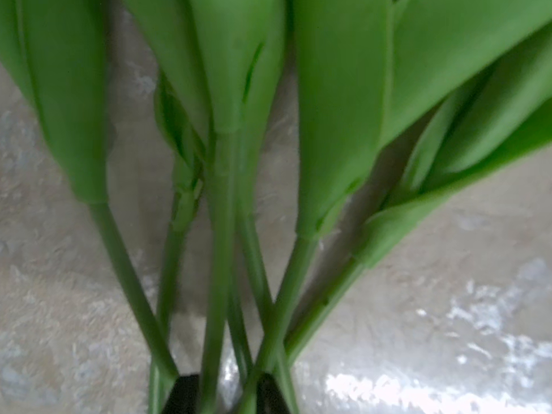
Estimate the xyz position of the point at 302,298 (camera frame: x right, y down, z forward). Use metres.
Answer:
(0.006, 0.024, 0.111)

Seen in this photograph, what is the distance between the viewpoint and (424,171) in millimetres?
93

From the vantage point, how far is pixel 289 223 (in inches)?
4.17

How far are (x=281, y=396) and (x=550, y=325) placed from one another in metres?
0.076

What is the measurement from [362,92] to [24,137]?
92 mm

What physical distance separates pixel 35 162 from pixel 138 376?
0.069 m

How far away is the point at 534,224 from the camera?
10.7cm

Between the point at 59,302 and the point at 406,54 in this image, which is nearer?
the point at 406,54

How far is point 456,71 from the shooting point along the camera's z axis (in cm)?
7.0

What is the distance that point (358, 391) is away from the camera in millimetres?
119

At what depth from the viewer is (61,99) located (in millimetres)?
80

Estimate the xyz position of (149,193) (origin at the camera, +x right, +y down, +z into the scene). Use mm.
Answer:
(-36, -4, 103)

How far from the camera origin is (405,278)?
11.0 centimetres

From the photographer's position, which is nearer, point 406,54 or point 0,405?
point 406,54

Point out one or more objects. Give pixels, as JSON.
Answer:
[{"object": "stems", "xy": [219, 264]}]

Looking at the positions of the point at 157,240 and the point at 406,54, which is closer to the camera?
the point at 406,54

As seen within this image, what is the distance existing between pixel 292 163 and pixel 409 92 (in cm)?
3.8

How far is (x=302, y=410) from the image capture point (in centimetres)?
12.1
